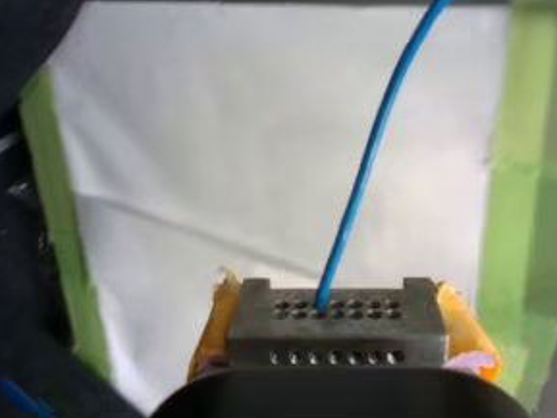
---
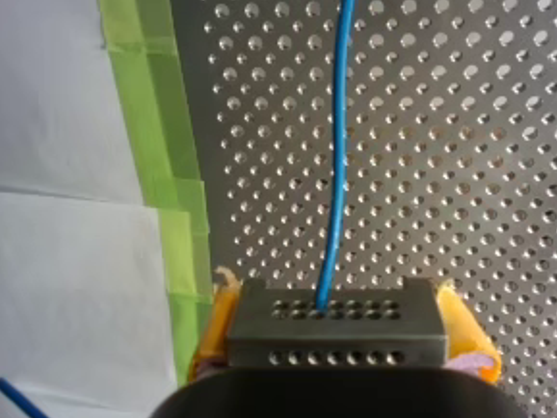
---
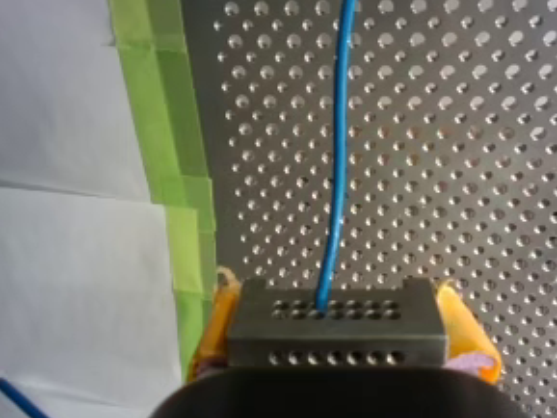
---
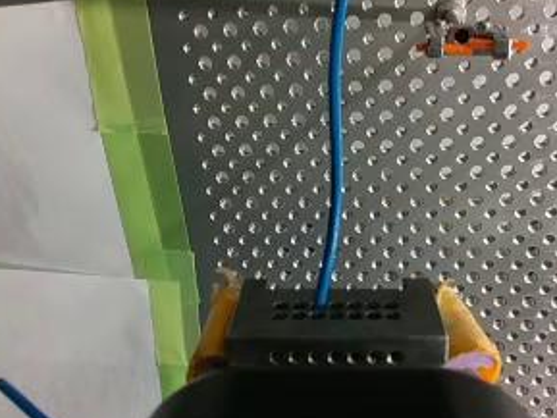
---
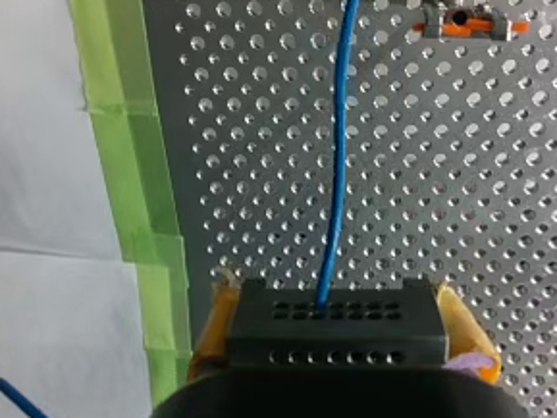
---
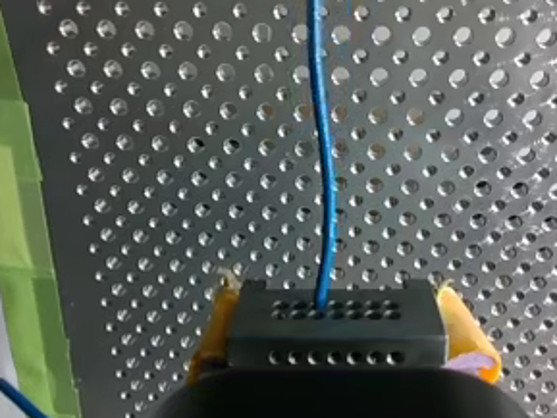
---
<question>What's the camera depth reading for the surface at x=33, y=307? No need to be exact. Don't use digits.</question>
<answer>sixteen inches</answer>
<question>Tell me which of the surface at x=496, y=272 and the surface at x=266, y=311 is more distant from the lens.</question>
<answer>the surface at x=496, y=272</answer>
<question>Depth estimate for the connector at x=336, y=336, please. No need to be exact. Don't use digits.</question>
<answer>four inches</answer>
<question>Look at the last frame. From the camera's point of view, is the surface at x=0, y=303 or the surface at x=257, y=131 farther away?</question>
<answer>the surface at x=0, y=303</answer>
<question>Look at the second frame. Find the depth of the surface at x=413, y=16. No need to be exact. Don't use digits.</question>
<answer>fourteen inches</answer>
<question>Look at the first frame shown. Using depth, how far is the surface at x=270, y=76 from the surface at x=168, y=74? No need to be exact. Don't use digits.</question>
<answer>three inches</answer>
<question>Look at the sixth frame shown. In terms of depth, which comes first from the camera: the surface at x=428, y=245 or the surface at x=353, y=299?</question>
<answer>the surface at x=353, y=299</answer>
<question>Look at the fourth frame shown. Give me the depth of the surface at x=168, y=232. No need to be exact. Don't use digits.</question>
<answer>eighteen inches</answer>
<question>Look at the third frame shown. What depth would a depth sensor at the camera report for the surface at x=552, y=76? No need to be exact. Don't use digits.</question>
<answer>fourteen inches</answer>
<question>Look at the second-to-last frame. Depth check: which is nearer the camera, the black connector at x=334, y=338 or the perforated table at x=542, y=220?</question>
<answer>the black connector</answer>
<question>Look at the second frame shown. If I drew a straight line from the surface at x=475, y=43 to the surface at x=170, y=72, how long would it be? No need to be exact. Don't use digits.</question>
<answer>eight inches</answer>
